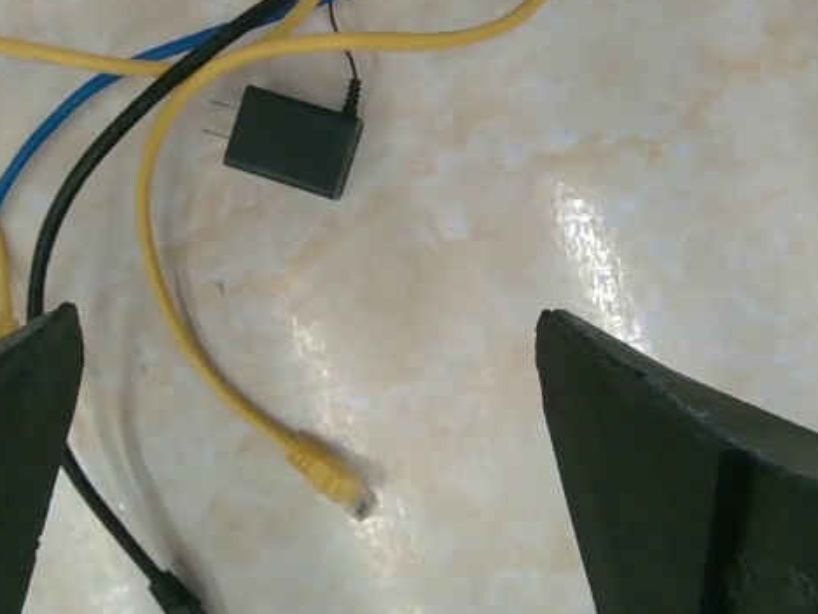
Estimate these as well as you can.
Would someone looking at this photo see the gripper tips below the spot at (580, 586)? no
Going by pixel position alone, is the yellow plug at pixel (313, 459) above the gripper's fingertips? no
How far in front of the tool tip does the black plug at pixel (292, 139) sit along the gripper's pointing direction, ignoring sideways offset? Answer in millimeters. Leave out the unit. 140
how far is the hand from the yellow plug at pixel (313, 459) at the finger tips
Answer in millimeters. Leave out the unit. 189
